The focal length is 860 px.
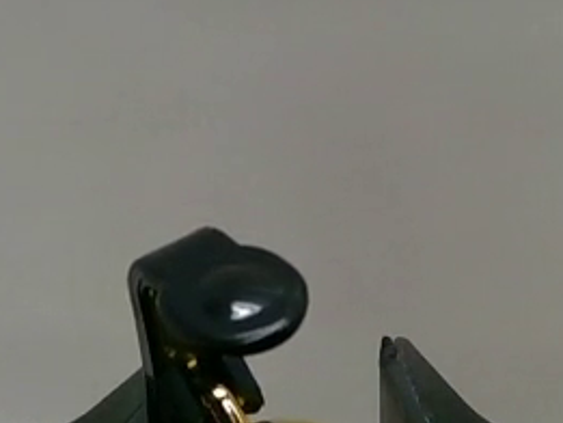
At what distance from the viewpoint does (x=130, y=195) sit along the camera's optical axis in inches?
17.19

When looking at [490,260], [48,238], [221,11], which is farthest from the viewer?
[48,238]

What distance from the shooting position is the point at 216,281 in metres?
0.103

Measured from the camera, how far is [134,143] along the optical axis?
0.419 meters

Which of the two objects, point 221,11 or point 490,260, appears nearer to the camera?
point 221,11

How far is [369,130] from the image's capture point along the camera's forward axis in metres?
0.388

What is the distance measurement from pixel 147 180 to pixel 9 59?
8.6cm

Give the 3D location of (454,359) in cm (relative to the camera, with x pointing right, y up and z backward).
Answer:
(9.4, -8.1, -45.9)

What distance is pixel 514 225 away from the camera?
401mm

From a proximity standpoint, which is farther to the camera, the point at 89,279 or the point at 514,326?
the point at 89,279

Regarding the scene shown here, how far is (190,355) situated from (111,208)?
0.349 meters

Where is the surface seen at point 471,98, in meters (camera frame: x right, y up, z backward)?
(0.083, 0.049, -0.372)

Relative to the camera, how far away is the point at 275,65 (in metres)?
0.384

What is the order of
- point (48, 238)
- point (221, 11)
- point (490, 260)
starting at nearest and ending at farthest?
point (221, 11)
point (490, 260)
point (48, 238)

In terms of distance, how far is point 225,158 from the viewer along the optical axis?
41.2cm

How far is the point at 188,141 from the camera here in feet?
1.348

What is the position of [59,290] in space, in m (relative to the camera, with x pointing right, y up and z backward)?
(-0.125, -0.045, -0.485)

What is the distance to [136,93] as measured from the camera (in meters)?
0.406

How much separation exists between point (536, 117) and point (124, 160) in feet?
0.647

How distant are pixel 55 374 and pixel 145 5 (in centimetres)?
25.3

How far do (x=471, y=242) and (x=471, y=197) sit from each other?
26 mm

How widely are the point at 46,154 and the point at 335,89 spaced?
153 mm
